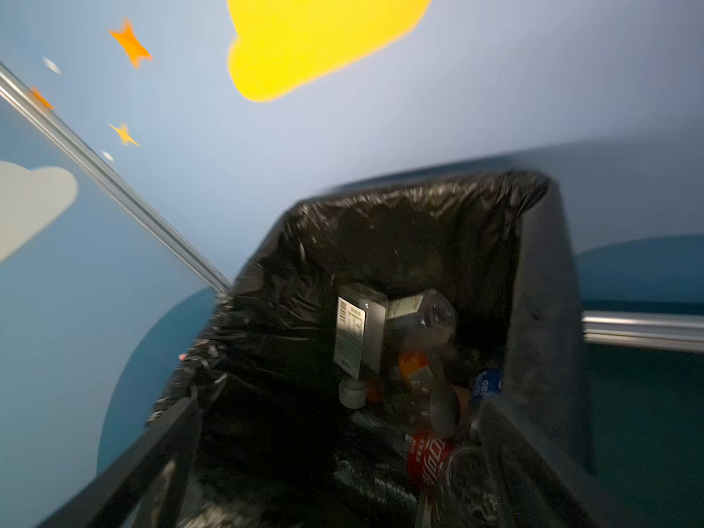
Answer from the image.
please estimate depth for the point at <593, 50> 10 inches from the camera.
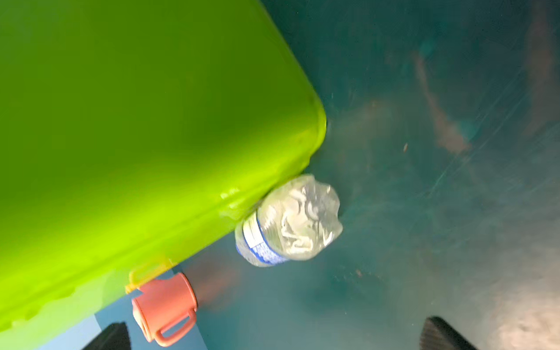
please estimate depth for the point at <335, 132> 9 inches from the camera.
